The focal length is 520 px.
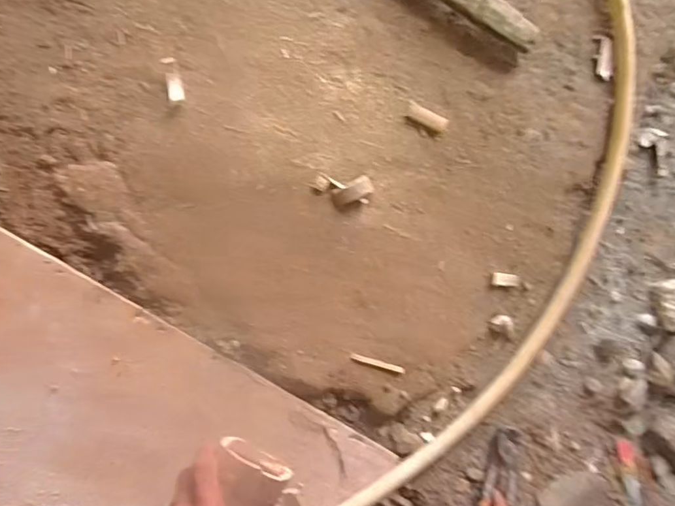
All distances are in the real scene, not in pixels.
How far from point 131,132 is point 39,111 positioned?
0.098 meters

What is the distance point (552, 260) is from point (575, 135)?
16.2 cm

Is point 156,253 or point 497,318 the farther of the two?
point 497,318

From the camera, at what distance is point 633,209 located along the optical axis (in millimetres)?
724

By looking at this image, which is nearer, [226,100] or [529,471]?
[226,100]

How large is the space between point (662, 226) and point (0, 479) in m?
0.867

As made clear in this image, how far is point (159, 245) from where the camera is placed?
55.5cm

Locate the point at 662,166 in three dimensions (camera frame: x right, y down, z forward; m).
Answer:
(0.439, -0.117, 0.738)

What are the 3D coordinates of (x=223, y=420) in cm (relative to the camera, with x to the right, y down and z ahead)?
(-13.0, 19.0, 57.3)

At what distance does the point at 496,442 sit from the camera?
65.3 centimetres

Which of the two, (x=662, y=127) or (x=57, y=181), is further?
(x=662, y=127)

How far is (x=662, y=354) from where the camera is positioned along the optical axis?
71.7 cm

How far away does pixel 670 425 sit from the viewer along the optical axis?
692 mm

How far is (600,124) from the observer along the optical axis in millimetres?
697

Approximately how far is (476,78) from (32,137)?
0.516 metres

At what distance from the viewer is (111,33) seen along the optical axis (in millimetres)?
553

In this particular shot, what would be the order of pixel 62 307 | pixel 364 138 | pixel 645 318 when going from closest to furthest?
1. pixel 62 307
2. pixel 364 138
3. pixel 645 318

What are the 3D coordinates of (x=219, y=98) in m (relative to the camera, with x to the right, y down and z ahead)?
(-0.130, -0.169, 0.563)

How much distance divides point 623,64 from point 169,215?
590mm

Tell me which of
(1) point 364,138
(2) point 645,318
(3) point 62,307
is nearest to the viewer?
(3) point 62,307

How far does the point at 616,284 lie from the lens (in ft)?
2.351

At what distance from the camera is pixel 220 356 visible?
57.3 centimetres

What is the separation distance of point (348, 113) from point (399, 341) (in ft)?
0.902
